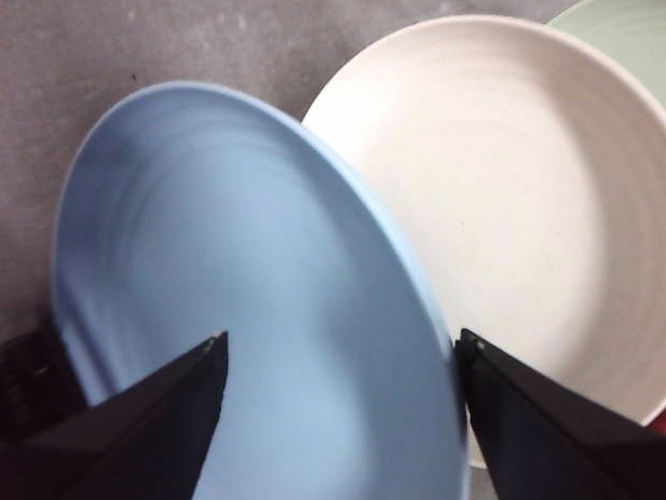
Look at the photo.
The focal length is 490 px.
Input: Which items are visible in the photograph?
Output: The photograph shows a blue dish, a cream dish, part of a pale green dish, dark gripper fingers and a grey surface.
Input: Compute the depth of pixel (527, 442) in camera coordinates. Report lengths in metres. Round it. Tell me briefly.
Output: It's roughly 0.09 m from the lens.
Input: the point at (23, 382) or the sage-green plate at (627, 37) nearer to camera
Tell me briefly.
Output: The point at (23, 382).
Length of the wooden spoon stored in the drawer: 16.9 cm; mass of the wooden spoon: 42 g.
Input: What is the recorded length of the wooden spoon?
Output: 16.9 cm
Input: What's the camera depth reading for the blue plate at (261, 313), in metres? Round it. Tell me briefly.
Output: About 0.19 m from the camera.
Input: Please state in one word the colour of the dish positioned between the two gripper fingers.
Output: Blue
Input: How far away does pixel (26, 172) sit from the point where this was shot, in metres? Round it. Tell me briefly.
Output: Roughly 0.29 m.
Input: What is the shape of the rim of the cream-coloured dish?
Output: Round
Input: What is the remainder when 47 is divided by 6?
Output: The remainder when 47 is divided by 6 is 5.
